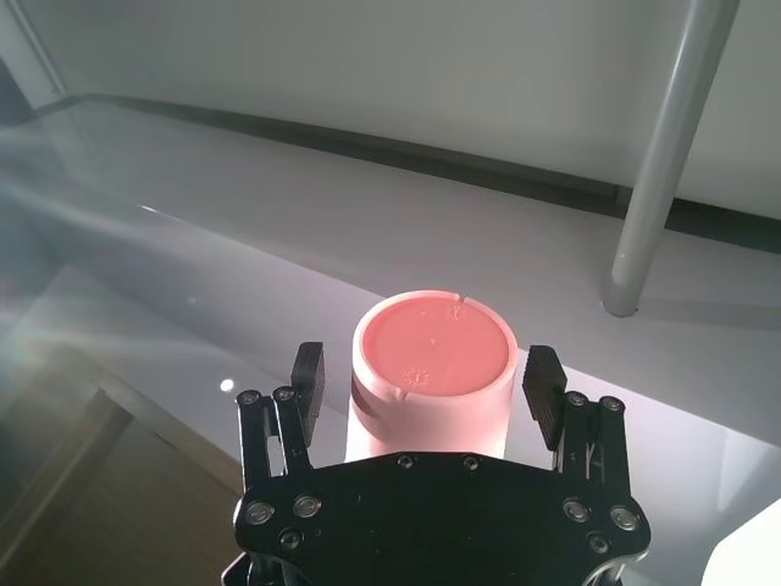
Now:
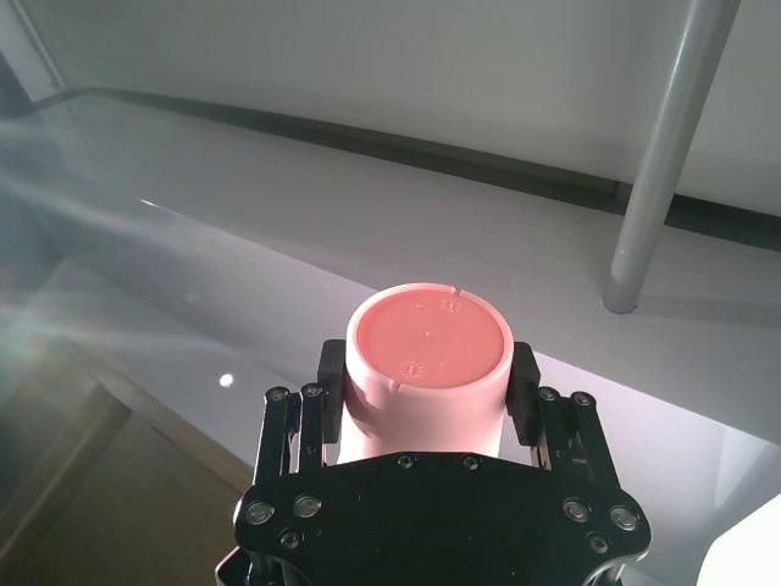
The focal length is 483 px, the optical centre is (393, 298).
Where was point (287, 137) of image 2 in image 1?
[287, 142]
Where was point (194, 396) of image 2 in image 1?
[195, 401]
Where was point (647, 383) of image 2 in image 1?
[648, 387]
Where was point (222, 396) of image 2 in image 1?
[222, 401]
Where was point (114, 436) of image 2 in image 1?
[115, 441]
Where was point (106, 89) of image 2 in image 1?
[106, 95]
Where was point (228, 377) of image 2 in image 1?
[229, 383]
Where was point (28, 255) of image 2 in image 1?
[28, 261]
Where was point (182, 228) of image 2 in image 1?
[182, 234]
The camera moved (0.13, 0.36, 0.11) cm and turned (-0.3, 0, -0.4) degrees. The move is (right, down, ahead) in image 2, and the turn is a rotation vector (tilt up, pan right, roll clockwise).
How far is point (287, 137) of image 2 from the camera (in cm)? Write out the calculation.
Same point in image 1: (287, 142)
Lens distortion: small
Without the rotation = (287, 142) rotated by (0.3, 0, 0.4) degrees = (288, 138)
Shift in x = 288 - 287 = 1 px, too small to triangulate
Estimated depth ≈ 126.6 cm
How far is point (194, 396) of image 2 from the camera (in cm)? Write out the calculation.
Same point in image 1: (195, 401)
Lens distortion: small
Without the rotation = (195, 401) rotated by (0.3, 0, 0.4) degrees = (195, 397)
Shift in x = 195 - 194 = 1 px, too small to triangulate
Estimated depth ≈ 147.0 cm
